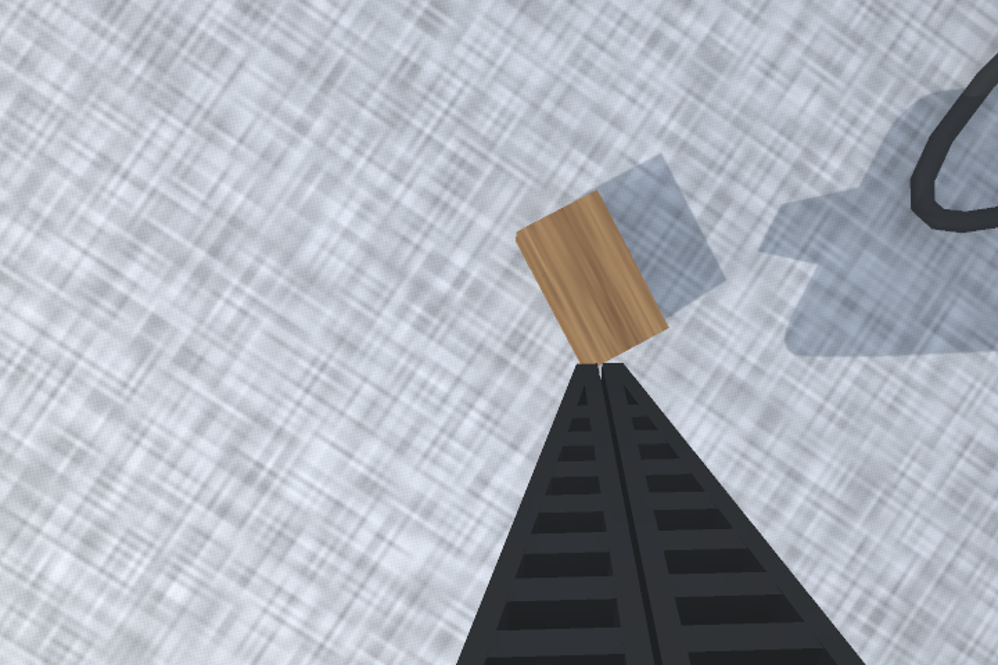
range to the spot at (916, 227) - 19.5 centimeters
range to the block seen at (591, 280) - 17.0 centimeters
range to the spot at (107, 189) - 18.2 centimeters
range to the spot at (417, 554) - 18.8 centimeters
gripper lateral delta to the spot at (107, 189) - 13.6 centimeters to the left
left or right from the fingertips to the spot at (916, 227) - right
